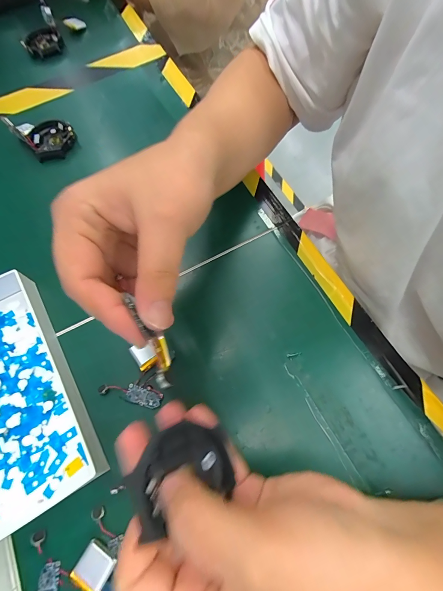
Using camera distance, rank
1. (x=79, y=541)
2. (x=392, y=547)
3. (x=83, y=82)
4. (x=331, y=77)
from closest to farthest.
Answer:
(x=392, y=547) < (x=79, y=541) < (x=331, y=77) < (x=83, y=82)

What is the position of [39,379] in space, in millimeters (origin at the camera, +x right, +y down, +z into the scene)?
(-143, 66, 229)

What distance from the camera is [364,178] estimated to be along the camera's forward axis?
210 mm

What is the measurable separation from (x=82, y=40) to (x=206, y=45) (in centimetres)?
20.0

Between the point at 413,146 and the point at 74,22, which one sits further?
the point at 74,22

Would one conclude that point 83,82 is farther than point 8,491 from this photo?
Yes

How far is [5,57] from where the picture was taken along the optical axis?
475 millimetres

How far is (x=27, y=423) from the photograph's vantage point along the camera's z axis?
21.6 centimetres

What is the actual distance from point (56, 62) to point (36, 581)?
0.55 meters

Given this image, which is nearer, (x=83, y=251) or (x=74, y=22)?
(x=83, y=251)

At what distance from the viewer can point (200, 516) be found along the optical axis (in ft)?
0.35

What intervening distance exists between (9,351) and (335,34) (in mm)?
330

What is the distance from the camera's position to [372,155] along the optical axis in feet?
0.65

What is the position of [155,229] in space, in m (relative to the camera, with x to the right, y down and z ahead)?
(-0.030, -0.030, 0.134)

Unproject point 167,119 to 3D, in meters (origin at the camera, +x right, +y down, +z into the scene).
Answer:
(-0.068, -0.221, 0.366)

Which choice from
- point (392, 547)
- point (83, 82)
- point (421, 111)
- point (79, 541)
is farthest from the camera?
point (83, 82)

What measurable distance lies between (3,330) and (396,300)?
329mm

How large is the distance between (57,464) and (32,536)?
41mm

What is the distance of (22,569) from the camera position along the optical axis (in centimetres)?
18.5

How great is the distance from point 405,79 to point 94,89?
14.13 inches

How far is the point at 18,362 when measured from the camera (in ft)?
0.76

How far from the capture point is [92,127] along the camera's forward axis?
360 millimetres

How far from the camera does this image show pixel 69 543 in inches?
7.49
